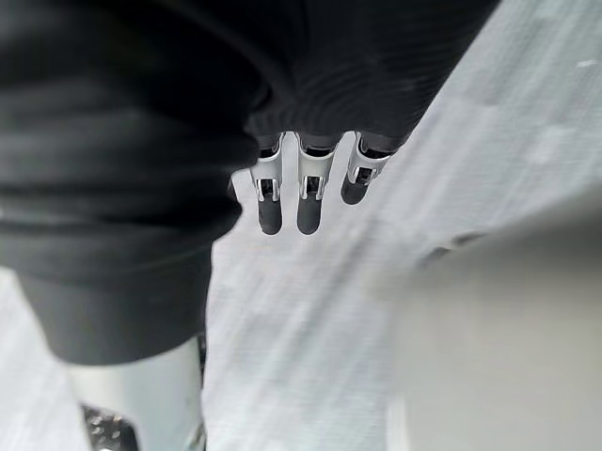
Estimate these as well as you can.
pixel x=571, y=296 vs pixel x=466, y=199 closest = pixel x=571, y=296
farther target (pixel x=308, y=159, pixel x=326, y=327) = pixel x=326, y=327
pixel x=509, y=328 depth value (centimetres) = 18.5
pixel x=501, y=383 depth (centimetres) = 17.4
